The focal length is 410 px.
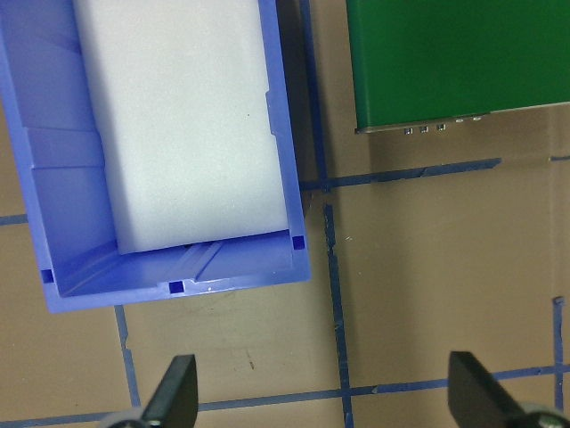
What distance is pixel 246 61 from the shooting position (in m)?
0.382

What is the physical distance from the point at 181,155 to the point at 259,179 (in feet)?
0.258

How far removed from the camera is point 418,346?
1.499ft

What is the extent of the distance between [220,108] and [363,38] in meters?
0.143

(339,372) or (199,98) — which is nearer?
(199,98)

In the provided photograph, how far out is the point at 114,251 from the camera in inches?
15.69

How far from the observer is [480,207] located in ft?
1.417

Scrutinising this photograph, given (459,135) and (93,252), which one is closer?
(93,252)

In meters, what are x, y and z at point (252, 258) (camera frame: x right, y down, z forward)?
(-0.030, 0.037, 0.347)

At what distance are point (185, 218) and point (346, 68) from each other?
219 millimetres

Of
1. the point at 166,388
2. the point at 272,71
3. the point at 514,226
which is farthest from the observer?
the point at 514,226

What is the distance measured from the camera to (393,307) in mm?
451

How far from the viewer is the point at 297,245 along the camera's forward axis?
0.995 ft

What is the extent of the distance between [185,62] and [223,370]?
32.9 centimetres

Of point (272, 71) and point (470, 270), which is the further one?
point (470, 270)

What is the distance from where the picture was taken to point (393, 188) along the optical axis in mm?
431

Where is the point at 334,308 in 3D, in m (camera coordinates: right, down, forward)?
(0.050, 0.103, 0.453)

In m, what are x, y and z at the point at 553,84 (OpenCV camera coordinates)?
(0.221, -0.109, 0.342)

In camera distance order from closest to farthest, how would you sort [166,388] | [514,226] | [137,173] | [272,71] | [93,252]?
[166,388] → [272,71] → [93,252] → [137,173] → [514,226]

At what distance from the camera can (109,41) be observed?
381mm

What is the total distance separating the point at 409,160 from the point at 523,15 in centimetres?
15.6

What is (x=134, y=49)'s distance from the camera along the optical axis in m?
0.382

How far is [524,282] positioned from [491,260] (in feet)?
0.144
